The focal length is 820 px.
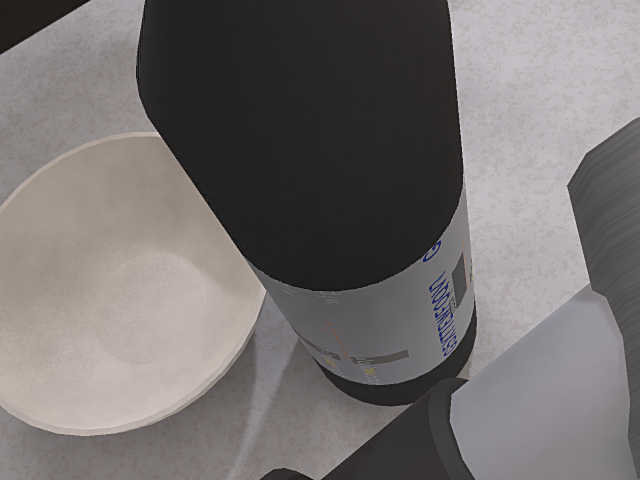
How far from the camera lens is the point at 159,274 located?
1.529ft

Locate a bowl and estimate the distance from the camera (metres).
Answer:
(116, 290), 0.467 metres

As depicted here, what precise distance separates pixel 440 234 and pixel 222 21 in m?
0.12

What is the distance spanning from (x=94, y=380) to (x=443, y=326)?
7.96 inches

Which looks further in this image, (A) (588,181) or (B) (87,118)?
(B) (87,118)

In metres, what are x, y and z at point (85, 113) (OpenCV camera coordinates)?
(-0.152, -0.082, 0.533)

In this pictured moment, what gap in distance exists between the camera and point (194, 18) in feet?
0.61

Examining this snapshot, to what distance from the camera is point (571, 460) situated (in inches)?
7.16

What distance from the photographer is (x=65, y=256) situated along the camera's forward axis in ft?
1.54

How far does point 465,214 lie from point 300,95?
0.12 m

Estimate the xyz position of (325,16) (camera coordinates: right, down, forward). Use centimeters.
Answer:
(0.1, -5.0, 18.5)

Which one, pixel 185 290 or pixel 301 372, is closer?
pixel 301 372

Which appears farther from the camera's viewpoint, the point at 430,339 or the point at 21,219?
the point at 21,219

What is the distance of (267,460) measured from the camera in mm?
412

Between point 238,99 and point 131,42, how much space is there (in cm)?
38.6

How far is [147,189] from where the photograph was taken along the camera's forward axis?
47.0 cm

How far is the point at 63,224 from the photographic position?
46.8 centimetres

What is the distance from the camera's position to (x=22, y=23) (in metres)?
0.77
